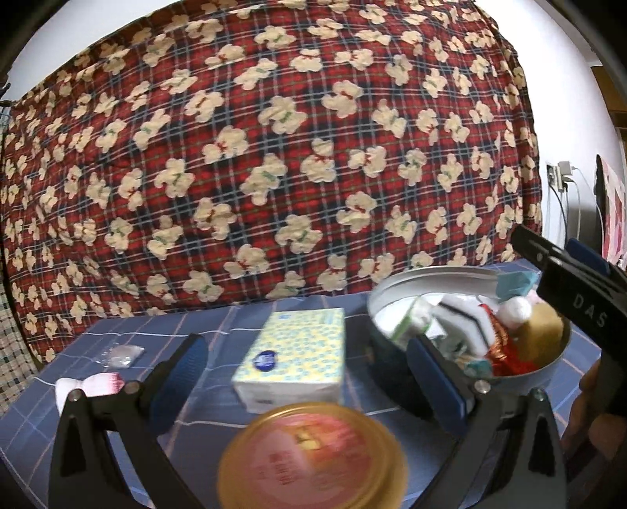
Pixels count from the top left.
From where this photo was taken, how far away is point [218, 122]? Round it.
32 cm.

Depth estimate for point [328, 177], please. Round it.
38 cm.

which is nearer, point [289, 154] or point [381, 411]
Point [381, 411].

I want to know how far point [353, 182] is from the camera. Round it.
39 cm.

What is the distance between the camera and point [344, 108]? Round it.
34 cm.

Could you estimate how far point [193, 243] is from the camera? Round it.
38 cm.

Checking: how far is point [328, 177] from point [289, 154]? Round it.
7 cm.

